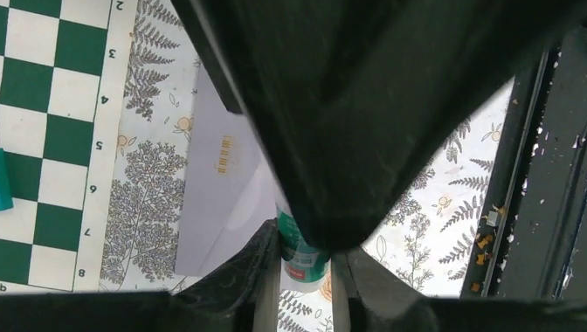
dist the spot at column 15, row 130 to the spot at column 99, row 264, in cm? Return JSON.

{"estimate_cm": 12.7}

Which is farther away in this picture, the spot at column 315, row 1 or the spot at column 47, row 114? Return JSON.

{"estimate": "spot at column 47, row 114"}

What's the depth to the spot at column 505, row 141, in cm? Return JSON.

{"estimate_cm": 32.5}

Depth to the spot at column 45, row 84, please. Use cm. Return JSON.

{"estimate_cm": 30.8}

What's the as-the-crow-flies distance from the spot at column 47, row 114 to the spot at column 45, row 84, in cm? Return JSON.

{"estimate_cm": 2.4}

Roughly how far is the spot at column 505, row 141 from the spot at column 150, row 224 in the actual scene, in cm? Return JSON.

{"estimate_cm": 31.8}

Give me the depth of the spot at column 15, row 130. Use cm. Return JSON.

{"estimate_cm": 31.2}

